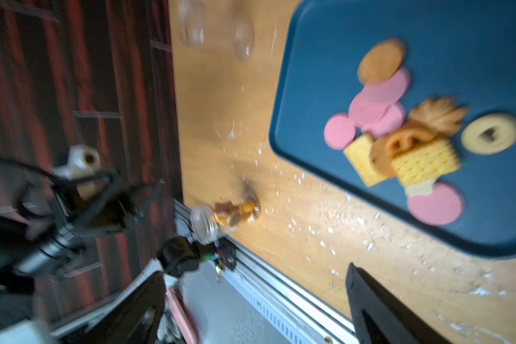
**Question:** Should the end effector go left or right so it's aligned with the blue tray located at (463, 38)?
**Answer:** Right.

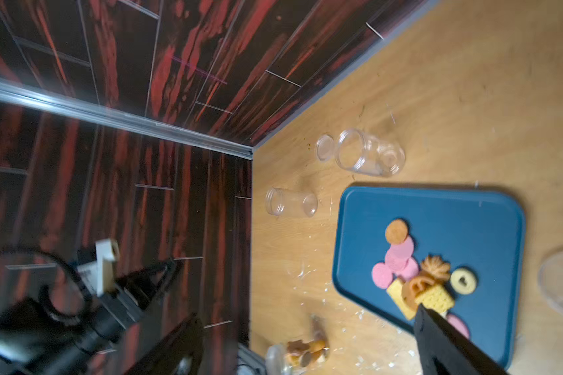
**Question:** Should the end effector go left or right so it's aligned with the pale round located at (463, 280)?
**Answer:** Right.

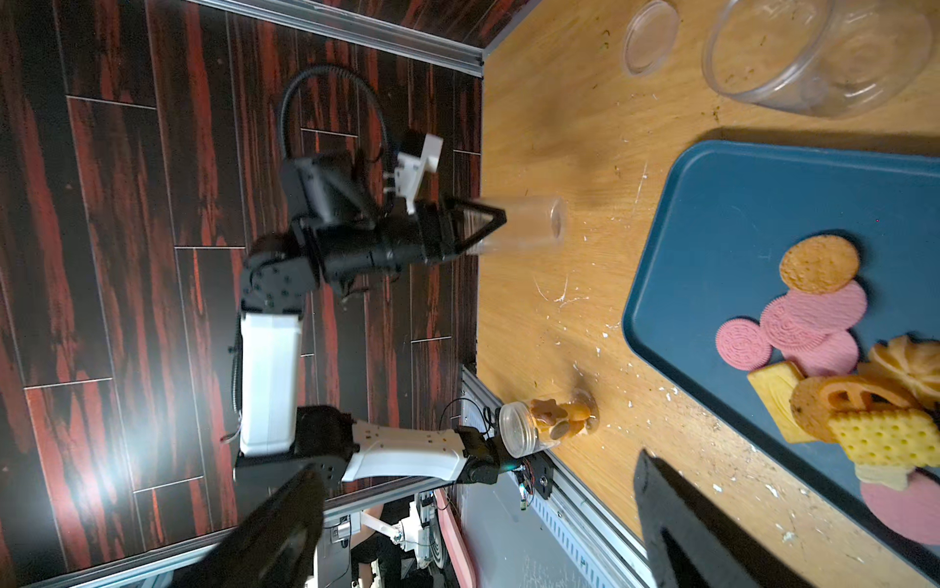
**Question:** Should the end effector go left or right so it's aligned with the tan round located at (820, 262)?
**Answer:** Right.

